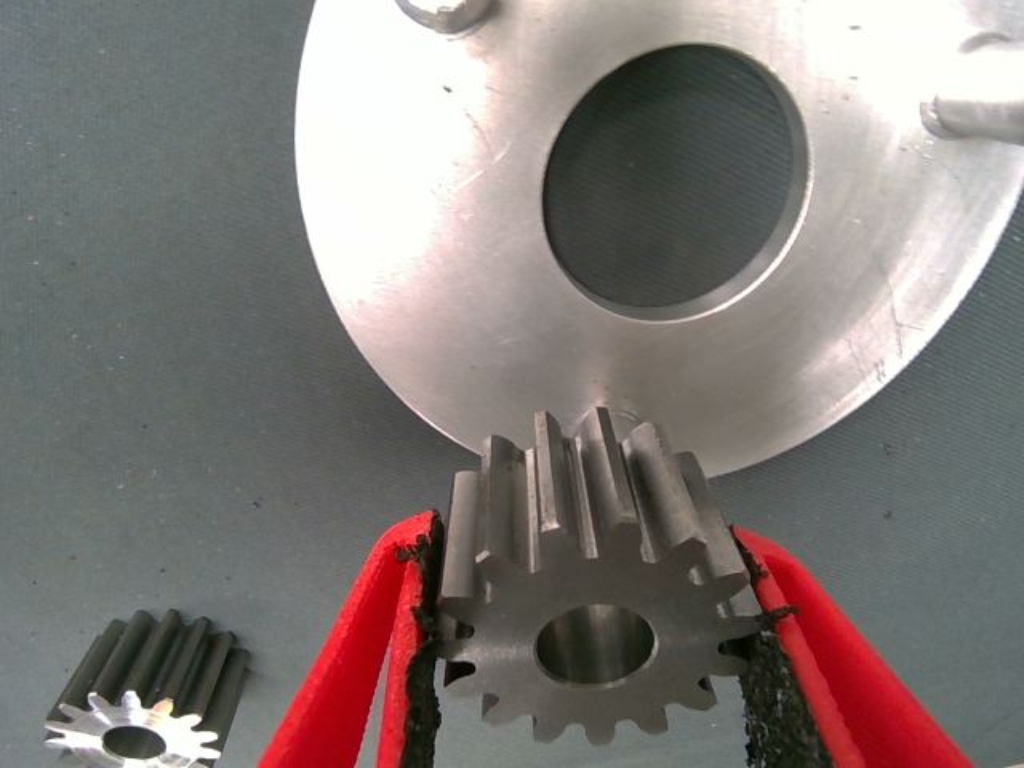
<question>Does the small grey steel spur gear near (596,580) fit in 2 centimeters of space side to side?</question>
<answer>No</answer>
<question>How far back from the lens is the small grey steel spur gear near (596,580)? (Unit: cm)</question>
<answer>About 7.4 centimeters</answer>
